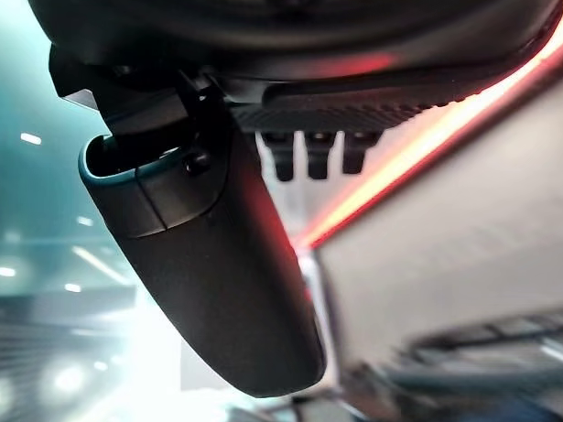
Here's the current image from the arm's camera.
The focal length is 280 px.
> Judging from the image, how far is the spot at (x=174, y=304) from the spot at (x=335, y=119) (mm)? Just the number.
61
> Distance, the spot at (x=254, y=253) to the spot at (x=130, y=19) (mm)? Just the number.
46
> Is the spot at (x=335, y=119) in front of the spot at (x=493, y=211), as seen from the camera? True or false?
True.
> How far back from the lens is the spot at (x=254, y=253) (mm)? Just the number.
62
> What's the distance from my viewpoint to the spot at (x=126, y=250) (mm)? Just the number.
60
